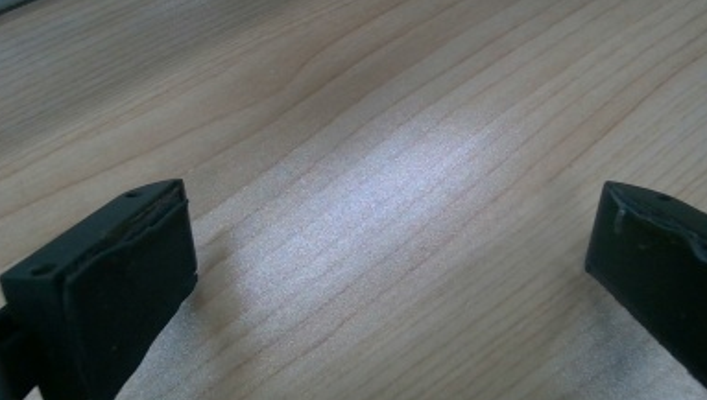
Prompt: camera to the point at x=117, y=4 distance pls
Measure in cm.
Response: 13.9 centimetres.

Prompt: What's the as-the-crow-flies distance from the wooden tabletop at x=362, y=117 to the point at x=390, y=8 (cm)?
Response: I get 4.5 centimetres.

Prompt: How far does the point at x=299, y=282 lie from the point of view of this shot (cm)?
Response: 10.3 centimetres from the camera.

